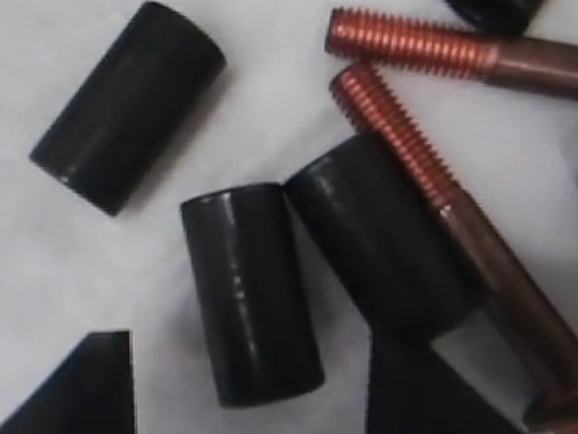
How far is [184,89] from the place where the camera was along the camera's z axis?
13.3 centimetres

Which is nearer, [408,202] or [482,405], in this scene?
[482,405]

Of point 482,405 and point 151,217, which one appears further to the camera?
point 151,217

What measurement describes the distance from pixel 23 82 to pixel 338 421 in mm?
82

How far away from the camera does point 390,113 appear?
0.138 m

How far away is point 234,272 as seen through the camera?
0.130 meters

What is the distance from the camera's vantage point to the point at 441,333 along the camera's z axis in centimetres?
13.1

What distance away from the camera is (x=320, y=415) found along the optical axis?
14.3 centimetres

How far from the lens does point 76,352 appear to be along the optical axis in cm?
10.5

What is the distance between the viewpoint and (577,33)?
153mm

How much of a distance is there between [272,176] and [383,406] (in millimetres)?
51

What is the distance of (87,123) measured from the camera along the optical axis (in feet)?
0.414

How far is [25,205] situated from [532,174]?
0.091 metres

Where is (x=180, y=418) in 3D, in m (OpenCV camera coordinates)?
(-0.019, 0.035, 0.141)

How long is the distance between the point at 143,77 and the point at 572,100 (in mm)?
79

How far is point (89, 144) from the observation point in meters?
0.127

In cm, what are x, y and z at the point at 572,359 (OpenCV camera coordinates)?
(4.5, 2.3, 13.5)

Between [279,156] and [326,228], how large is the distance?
2.0 centimetres

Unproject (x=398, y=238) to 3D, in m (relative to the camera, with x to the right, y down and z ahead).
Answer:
(0.018, 0.003, 0.131)

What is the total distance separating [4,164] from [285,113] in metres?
0.051

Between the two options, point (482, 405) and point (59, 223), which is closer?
point (482, 405)
